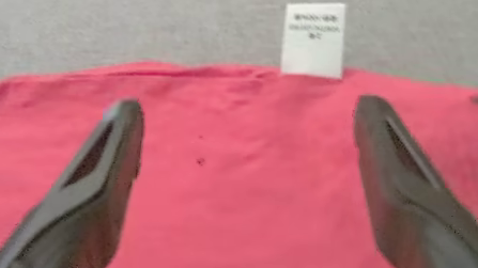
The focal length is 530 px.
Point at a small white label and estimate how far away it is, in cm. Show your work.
Position in the image: (314, 38)
Edges: (310, 75), (316, 3)
Apparent size = sqrt((316 - 310)^2 + (75 - 3)^2) = 72 px
Real size: about 3.2 cm
Distance from the camera = focal length * real size / apparent size = 530 * 3.2 / 72 = 23.6 cm
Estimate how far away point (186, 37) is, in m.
0.277
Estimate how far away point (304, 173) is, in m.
0.193
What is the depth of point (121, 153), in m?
0.095
